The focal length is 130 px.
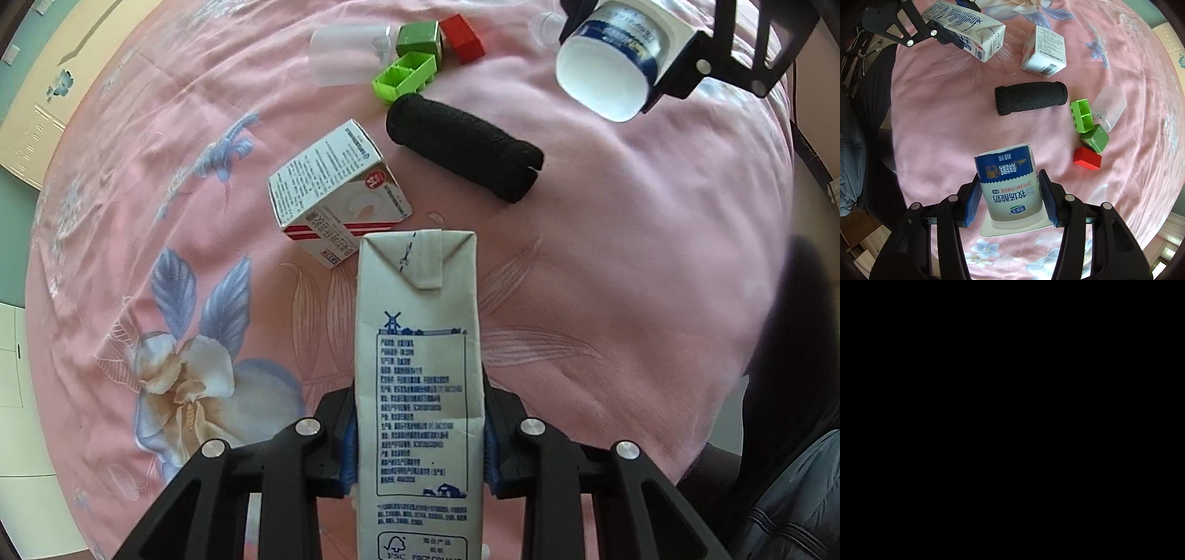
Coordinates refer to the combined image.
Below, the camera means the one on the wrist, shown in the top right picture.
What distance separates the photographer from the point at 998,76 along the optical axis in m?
0.158

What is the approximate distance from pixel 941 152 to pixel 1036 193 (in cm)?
12.1

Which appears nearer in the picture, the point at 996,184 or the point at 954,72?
the point at 996,184

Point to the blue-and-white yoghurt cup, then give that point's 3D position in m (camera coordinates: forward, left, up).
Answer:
(1010,185), at (0.084, 0.000, -0.029)

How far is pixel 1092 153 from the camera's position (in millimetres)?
161

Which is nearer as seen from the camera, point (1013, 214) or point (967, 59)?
point (1013, 214)

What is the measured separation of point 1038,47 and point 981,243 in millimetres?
268

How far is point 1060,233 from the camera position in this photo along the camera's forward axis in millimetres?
161

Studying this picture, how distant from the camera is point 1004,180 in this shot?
0.084 meters

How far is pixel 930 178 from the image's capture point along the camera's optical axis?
0.475 feet

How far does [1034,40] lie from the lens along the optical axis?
11.9 cm

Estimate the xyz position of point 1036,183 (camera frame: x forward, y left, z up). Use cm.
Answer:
(9.0, -1.8, -3.0)

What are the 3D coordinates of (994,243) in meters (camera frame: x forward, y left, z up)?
(0.151, 0.024, -0.152)

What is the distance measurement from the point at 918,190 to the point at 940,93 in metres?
0.139

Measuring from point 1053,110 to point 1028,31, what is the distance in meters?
0.142

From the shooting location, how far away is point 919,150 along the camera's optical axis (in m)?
0.142

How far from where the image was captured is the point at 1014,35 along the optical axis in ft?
0.517

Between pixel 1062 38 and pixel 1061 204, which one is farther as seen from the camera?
pixel 1062 38
